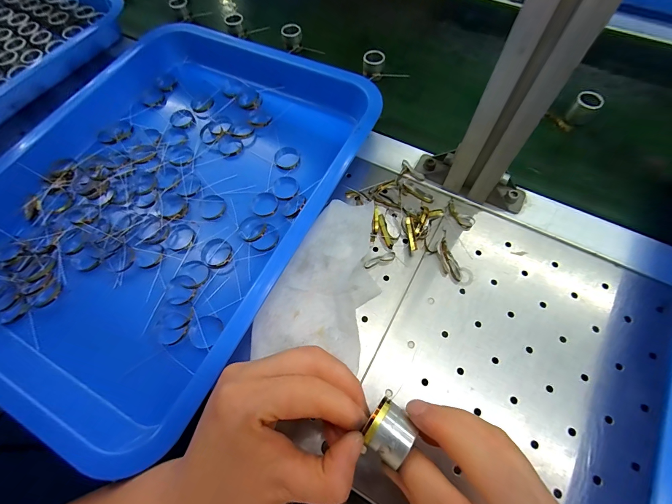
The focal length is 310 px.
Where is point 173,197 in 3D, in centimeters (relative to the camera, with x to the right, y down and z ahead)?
(-15.6, -5.3, 29.9)

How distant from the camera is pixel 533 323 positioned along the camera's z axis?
24.4 centimetres

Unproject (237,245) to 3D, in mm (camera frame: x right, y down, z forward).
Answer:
(-87, -6, 274)

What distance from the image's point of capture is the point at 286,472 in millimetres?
143

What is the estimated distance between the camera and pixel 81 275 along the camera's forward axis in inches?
10.71

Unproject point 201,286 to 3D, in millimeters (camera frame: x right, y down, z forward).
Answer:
(-113, 29, 260)

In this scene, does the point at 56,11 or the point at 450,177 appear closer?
the point at 450,177

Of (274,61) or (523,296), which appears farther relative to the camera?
(274,61)

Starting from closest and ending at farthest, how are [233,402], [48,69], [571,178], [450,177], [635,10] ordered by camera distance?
1. [233,402]
2. [450,177]
3. [571,178]
4. [48,69]
5. [635,10]

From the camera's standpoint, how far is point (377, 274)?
10.39 inches

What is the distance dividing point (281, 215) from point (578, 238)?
264 millimetres

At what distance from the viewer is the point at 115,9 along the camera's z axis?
38.7 cm

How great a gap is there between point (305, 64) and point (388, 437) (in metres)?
0.33

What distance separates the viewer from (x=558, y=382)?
8.89 inches

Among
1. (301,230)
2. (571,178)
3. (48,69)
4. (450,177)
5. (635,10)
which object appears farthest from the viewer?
(635,10)

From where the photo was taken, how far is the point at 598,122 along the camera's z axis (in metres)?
0.34

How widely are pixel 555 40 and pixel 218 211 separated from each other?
0.27 meters

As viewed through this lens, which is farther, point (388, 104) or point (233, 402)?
point (388, 104)

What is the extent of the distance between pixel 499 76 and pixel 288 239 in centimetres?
17.8

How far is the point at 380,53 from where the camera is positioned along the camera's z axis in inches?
14.25

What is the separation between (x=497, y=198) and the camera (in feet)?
0.92

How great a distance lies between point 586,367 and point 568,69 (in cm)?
20.3

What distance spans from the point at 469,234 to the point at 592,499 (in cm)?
19.7
